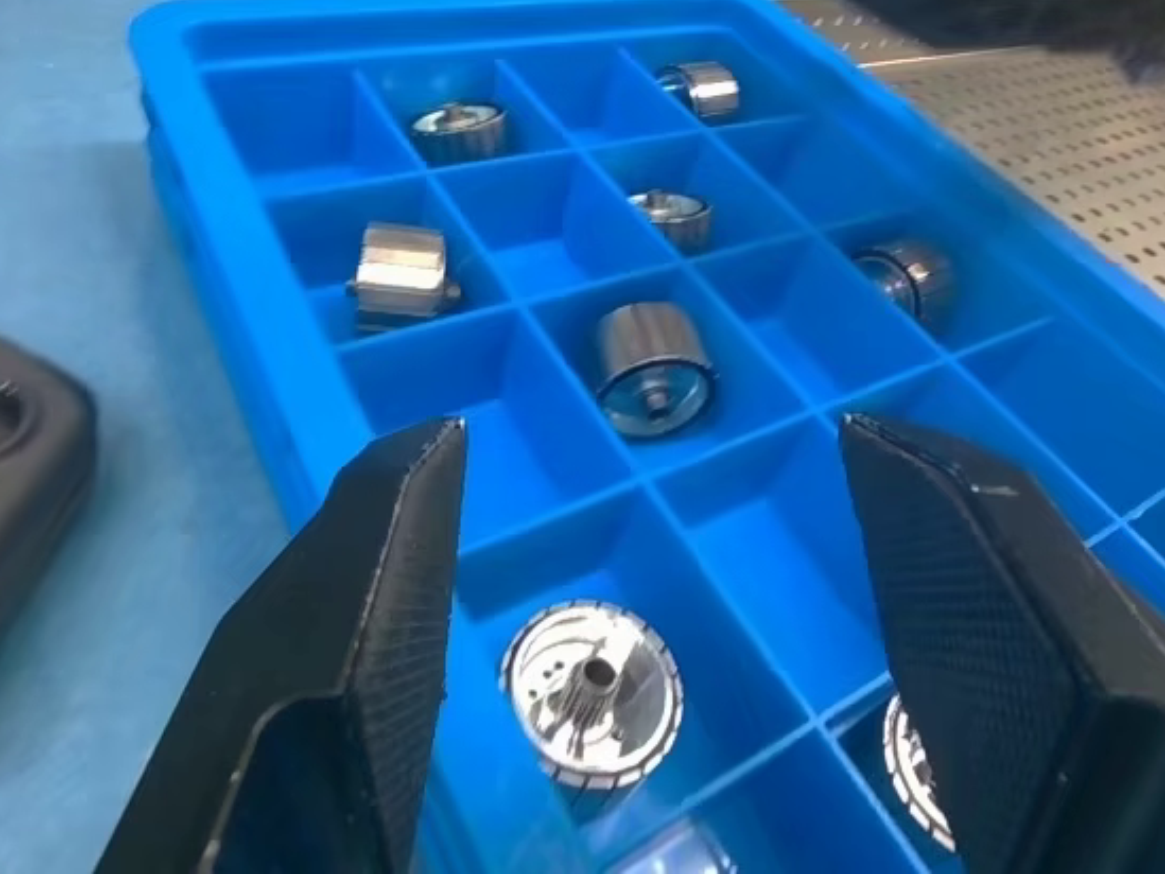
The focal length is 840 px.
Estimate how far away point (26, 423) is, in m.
0.167
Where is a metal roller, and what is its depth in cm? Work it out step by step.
Position in the image: (654, 363)
Opposite edges: (655, 302), (655, 435)
Span in the image = 435 - 302 = 133 px
Actual span: about 3.6 cm
Distance = focal length * actual span / span in the image = 840 * 3.6 / 133 = 22.7 cm
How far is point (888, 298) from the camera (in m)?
0.242
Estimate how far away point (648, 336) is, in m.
0.221
